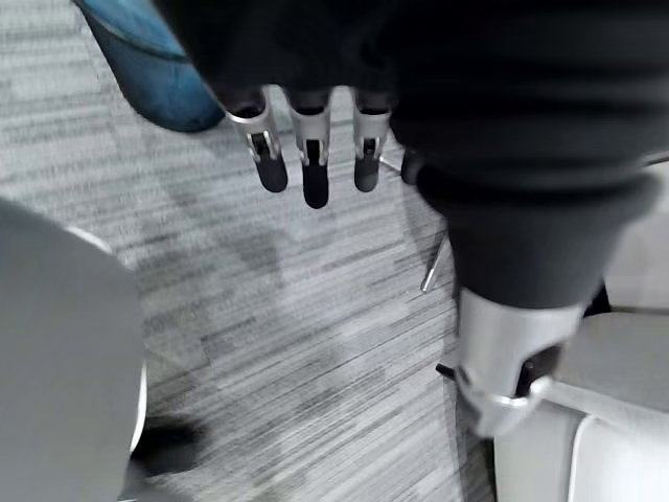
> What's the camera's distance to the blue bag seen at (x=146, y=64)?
Estimated at 352 mm.
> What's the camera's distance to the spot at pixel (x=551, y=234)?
Estimated at 45 mm.
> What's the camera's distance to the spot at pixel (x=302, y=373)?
Estimated at 606 mm.
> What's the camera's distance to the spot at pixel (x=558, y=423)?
Estimated at 500 mm.
